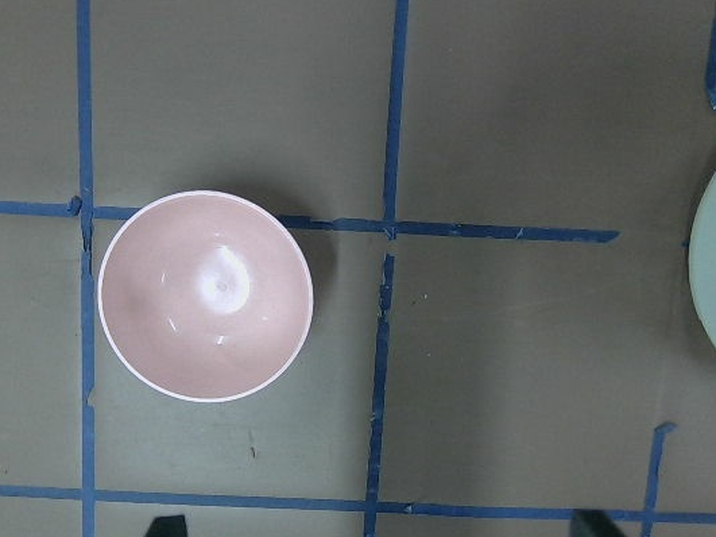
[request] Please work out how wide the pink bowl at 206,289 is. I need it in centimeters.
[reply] 15.0 cm
